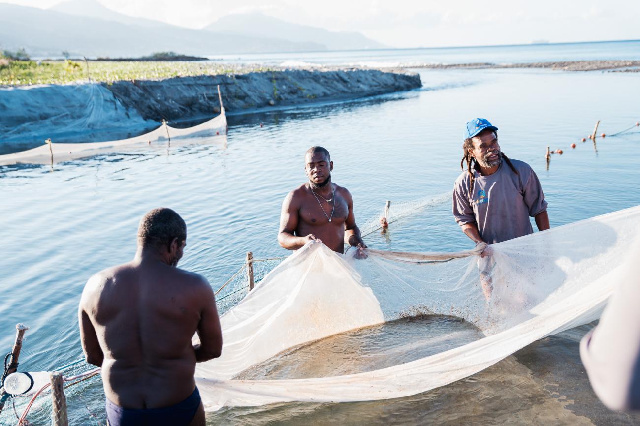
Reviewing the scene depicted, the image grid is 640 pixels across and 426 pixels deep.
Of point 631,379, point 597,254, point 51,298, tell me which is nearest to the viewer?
point 631,379

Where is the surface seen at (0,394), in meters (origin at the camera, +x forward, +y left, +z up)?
(4.02, 2.68, -1.52)

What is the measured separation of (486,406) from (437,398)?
42 centimetres

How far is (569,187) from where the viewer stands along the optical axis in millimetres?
12508

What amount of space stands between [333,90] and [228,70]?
975cm

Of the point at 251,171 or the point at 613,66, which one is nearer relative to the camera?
the point at 251,171

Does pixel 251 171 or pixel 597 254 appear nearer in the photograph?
pixel 597 254

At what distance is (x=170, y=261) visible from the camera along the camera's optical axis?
2477 millimetres

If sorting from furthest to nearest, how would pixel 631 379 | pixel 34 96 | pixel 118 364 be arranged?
pixel 34 96, pixel 118 364, pixel 631 379

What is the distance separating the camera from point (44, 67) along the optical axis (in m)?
36.9

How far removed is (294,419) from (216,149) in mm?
17100

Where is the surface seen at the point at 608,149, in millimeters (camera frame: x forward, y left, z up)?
(16562, -9942, 2199)

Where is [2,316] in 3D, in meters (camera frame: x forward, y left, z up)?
(6.93, 4.59, -1.49)

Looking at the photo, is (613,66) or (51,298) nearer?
(51,298)

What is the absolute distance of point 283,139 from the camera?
2198 cm

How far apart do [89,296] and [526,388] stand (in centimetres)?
376

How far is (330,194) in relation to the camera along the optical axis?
4684mm

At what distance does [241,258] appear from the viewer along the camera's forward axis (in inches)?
351

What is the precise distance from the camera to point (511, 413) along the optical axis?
4.04 m

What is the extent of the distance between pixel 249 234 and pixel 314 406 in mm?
6063

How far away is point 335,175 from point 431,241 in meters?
6.60

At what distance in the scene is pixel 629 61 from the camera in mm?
58875

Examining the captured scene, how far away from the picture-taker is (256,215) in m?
11.4
